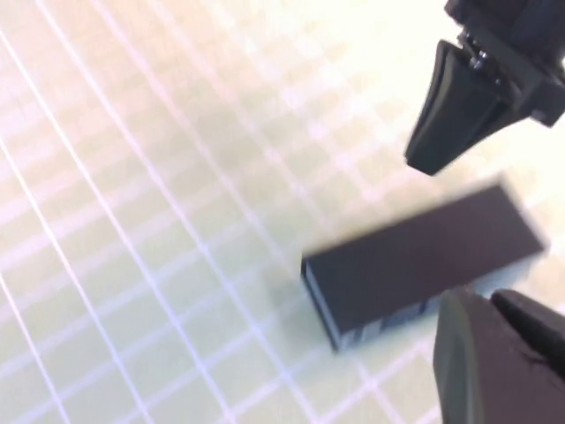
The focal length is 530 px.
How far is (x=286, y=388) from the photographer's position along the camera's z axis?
372 mm

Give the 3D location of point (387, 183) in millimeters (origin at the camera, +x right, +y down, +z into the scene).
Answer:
(90, -30, 442)

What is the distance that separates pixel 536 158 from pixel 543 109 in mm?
228

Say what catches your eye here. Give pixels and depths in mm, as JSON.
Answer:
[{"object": "case", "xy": [424, 260], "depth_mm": 370}]

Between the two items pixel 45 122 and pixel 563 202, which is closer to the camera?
pixel 563 202

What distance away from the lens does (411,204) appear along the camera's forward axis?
0.433 meters

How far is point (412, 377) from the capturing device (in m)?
0.374

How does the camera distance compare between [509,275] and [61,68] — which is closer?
[509,275]

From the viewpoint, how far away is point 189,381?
376 millimetres

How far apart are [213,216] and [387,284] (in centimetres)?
15.2

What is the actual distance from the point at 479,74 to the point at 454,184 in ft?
0.585

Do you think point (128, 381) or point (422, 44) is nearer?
point (128, 381)

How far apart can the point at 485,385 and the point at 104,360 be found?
1.164 feet

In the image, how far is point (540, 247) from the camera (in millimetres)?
371

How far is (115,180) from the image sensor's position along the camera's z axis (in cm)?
45.0

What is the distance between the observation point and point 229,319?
39.5cm

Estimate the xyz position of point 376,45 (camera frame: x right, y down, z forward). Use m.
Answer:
(0.091, -0.164, 0.504)

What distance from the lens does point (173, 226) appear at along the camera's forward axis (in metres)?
0.430
